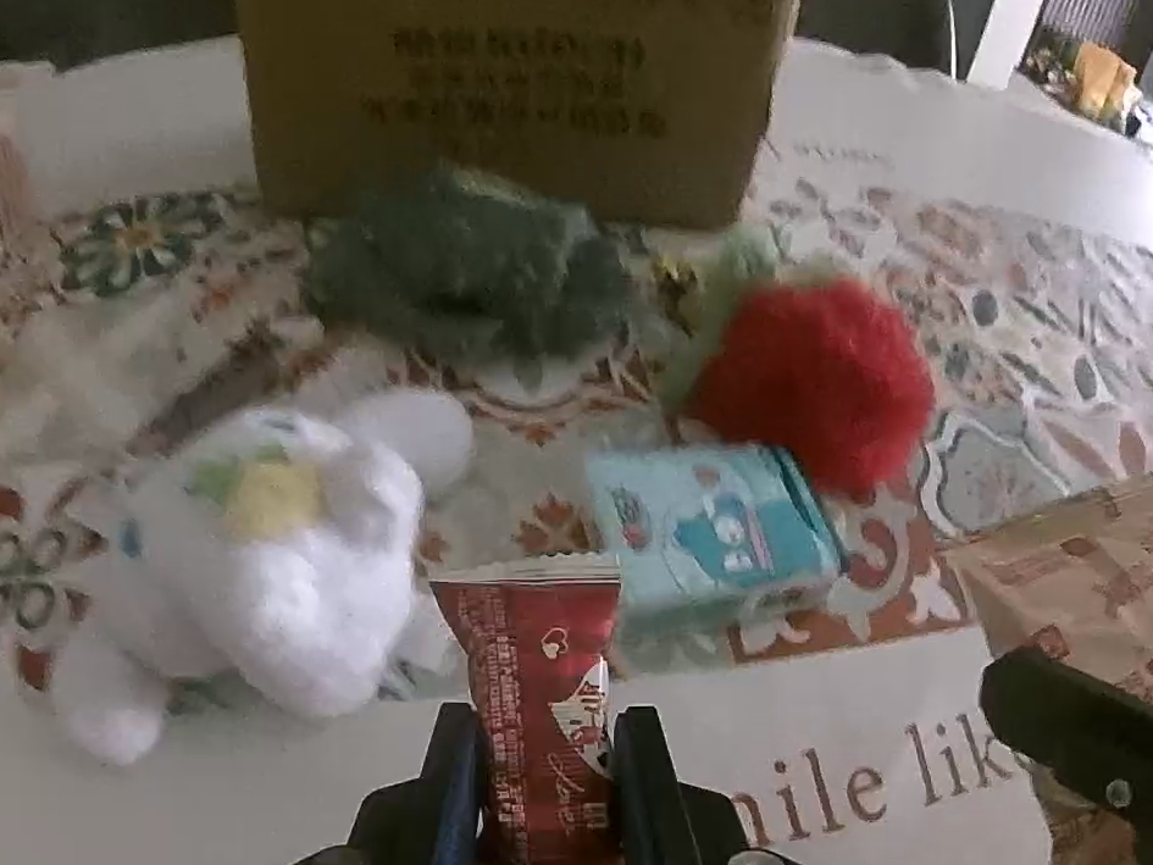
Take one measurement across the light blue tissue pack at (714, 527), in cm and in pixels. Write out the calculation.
Real span: about 5.4 cm
Edge pixels: (707, 445), (723, 620)
Span in pixels = sqrt((723 - 707)^2 + (620 - 445)^2) = 176 px
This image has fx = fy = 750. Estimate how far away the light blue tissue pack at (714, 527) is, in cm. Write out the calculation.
Depth = focal length * real span / span in pixels = 750 * 5.4 / 176 = 23.0 cm
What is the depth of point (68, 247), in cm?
31.8
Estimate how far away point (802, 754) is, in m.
0.204
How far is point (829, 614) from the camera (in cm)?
23.1
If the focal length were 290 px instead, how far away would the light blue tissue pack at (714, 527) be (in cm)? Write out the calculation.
Depth = focal length * real span / span in pixels = 290 * 5.4 / 176 = 8.9 cm
